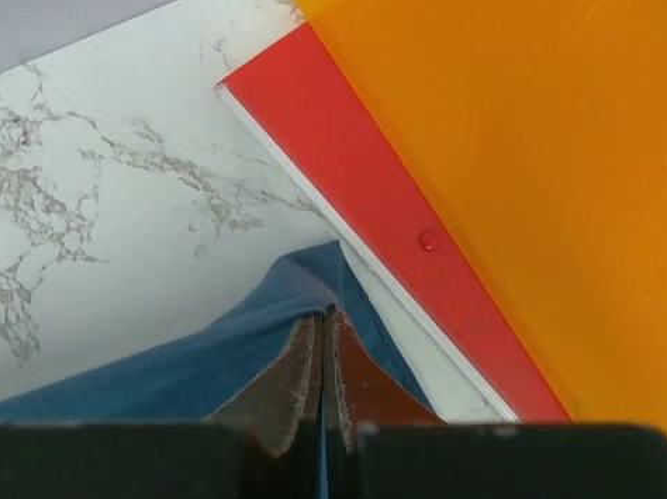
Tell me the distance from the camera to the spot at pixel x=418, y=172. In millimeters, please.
233 millimetres
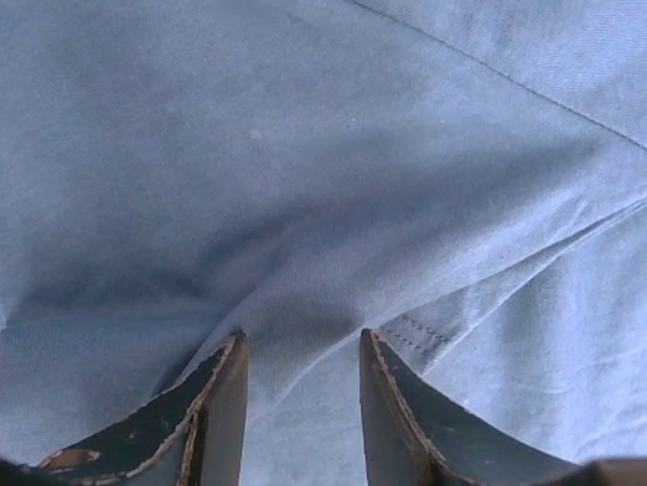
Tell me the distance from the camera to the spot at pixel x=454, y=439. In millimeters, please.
81 millimetres
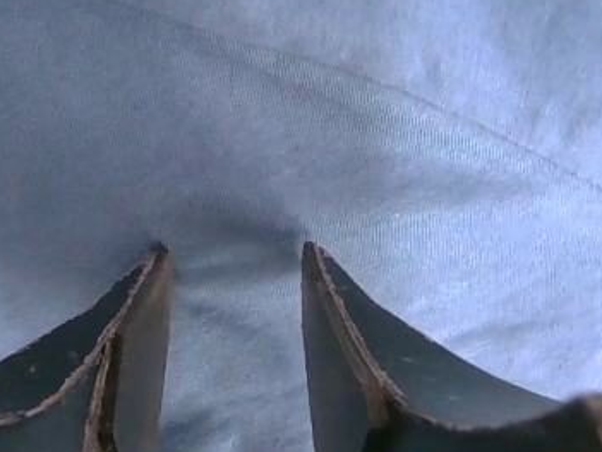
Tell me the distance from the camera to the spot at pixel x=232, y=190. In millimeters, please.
135 millimetres
